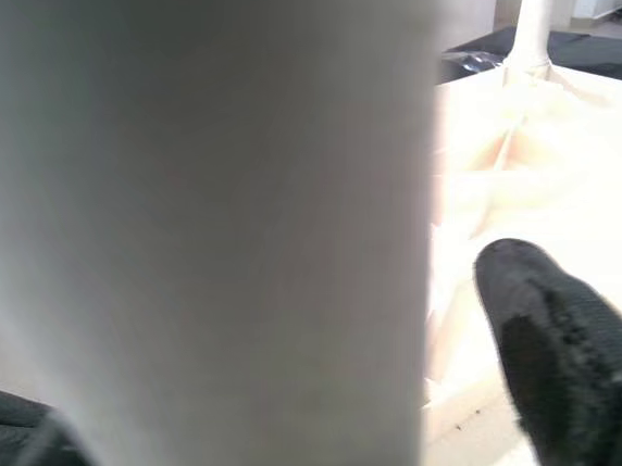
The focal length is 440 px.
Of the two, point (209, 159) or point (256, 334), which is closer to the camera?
point (209, 159)

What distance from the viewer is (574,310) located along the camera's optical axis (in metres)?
0.07

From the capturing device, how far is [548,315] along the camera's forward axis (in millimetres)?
66

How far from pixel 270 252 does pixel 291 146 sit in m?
0.02

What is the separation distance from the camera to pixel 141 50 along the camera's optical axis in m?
0.05

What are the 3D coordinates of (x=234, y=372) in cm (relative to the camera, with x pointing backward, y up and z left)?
(-7.8, -2.4, 1.4)

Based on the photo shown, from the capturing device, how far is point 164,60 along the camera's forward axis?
0.161ft

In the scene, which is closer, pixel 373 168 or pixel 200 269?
pixel 373 168

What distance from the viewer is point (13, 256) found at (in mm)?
69

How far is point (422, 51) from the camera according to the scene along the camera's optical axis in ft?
0.14

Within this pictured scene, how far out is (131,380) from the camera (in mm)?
63

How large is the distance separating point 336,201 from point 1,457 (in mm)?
60

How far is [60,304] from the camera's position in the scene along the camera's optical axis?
0.199 ft

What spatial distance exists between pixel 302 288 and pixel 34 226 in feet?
0.14

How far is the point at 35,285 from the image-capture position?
6.3 centimetres

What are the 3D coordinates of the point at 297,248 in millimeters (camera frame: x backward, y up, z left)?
(-73, -2, 2)

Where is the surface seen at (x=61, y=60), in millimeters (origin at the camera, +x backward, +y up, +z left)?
(-48, 19, 28)

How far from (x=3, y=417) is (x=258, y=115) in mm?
55

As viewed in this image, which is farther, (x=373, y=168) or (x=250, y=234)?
(x=250, y=234)

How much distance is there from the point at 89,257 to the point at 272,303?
0.094 feet

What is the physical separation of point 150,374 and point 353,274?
0.04m
